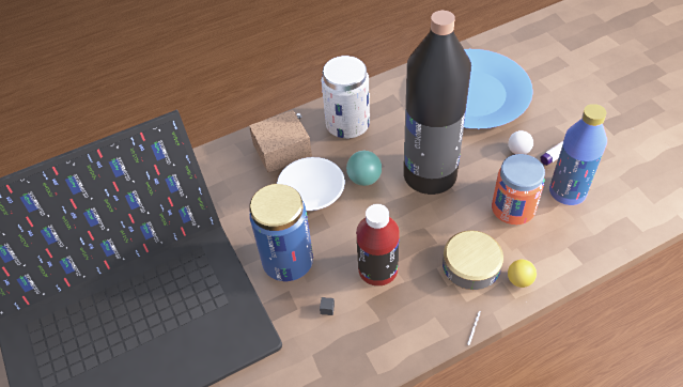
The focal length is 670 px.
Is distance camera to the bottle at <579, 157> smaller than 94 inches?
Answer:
Yes
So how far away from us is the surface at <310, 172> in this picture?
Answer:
43.6 inches
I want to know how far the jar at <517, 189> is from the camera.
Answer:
38.0 inches
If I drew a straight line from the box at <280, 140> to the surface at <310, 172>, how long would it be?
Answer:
2.8 inches
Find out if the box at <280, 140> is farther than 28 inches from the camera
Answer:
Yes
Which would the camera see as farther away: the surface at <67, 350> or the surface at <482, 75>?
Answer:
The surface at <482, 75>
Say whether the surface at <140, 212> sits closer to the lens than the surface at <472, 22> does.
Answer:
Yes
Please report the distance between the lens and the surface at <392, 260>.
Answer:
36.9 inches
